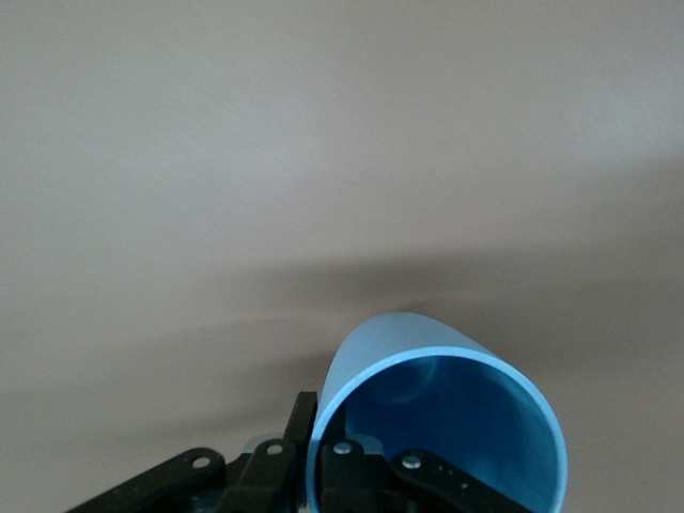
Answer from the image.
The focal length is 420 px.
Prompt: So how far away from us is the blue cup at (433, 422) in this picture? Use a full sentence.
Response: In camera coordinates, the blue cup at (433, 422) has a depth of 21.7cm.

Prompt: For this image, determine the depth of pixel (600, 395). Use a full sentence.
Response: The estimated depth of pixel (600, 395) from the camera is 27.0cm.

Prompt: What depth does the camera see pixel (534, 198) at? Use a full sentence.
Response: From where the picture was taken, pixel (534, 198) is about 25.3cm away.

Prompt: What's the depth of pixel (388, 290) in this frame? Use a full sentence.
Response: In this image, the depth of pixel (388, 290) is roughly 26.7cm.

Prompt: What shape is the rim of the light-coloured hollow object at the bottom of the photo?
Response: round

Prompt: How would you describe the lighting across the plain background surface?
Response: dim, with soft shadows

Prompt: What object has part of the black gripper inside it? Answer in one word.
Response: cup

